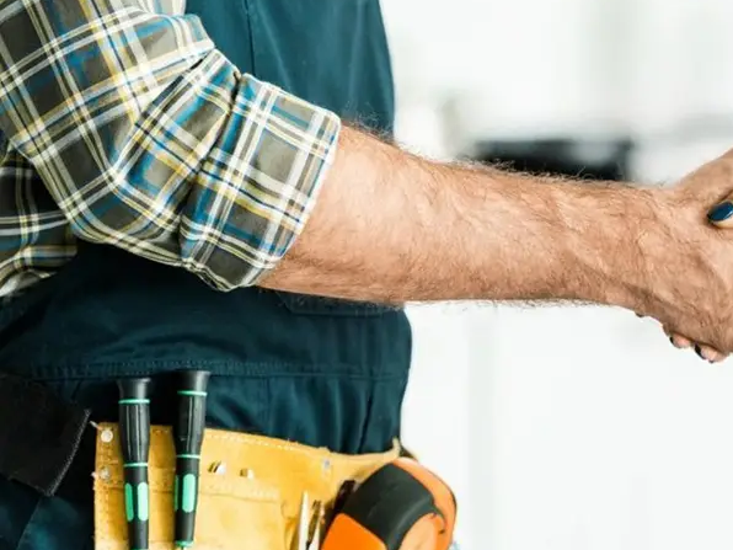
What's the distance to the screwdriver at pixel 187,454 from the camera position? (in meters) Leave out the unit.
1.49
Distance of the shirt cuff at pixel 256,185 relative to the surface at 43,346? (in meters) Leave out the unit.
0.20
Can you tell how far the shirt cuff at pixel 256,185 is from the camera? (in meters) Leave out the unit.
1.41
